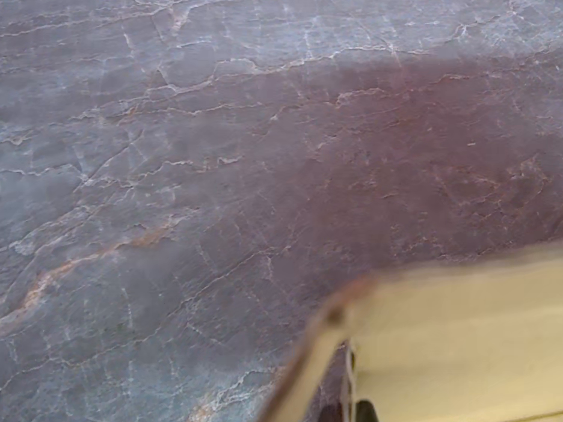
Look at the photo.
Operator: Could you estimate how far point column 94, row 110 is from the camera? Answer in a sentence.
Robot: Measured from the camera, point column 94, row 110 is 29.8 centimetres away.
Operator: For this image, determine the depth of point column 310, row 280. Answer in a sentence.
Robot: Point column 310, row 280 has a depth from the camera of 24.7 centimetres.
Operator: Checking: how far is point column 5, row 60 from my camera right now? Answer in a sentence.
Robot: The range from the camera to point column 5, row 60 is 31.6 centimetres.
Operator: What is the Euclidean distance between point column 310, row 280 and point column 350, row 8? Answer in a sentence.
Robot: The Euclidean distance from point column 310, row 280 to point column 350, row 8 measures 21.8 centimetres.
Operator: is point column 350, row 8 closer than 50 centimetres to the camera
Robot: yep
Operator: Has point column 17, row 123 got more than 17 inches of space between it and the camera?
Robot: nope
